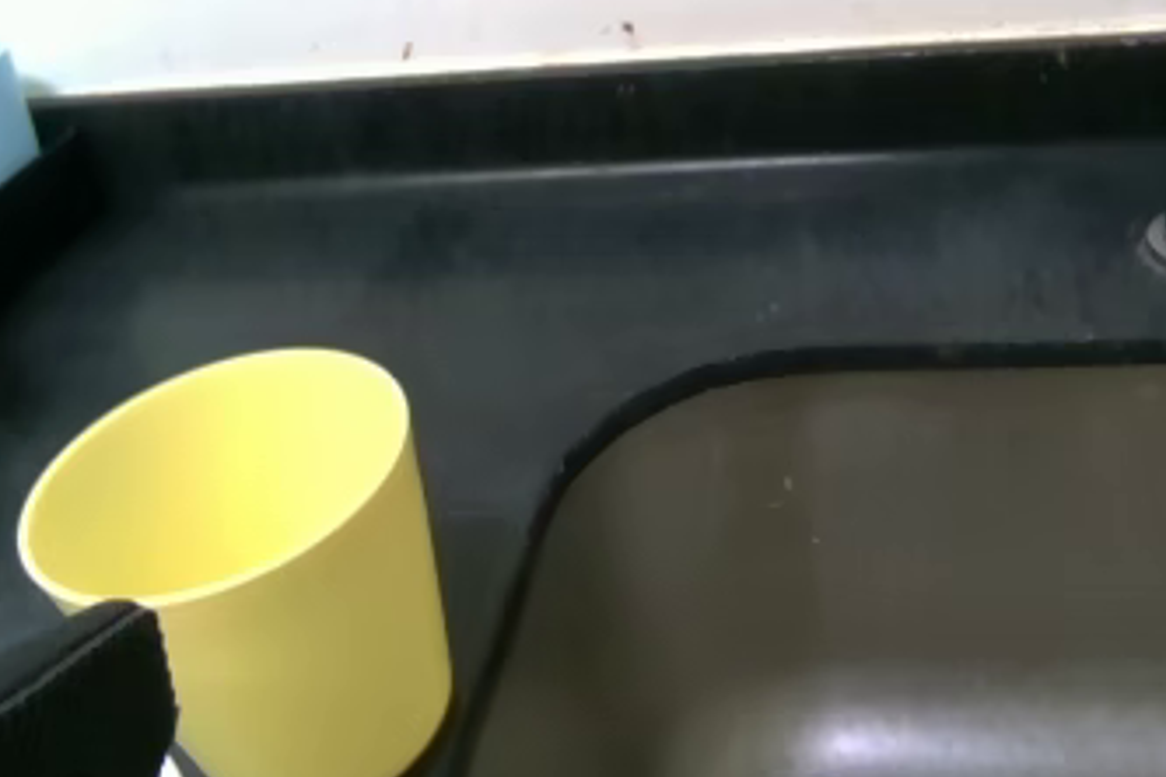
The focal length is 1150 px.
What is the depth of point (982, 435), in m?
0.330
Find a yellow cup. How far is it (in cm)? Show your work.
Location: (225, 509)
Opposite edges: (140, 397), (433, 726)
Span in the image = sqrt((433 - 140)^2 + (726 - 397)^2) = 441 px
Physical span: about 9.5 cm
Depth = focal length * physical span / span in the image = 1150 * 9.5 / 441 = 24.8 cm
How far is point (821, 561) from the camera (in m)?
0.336
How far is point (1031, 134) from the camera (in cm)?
46.3
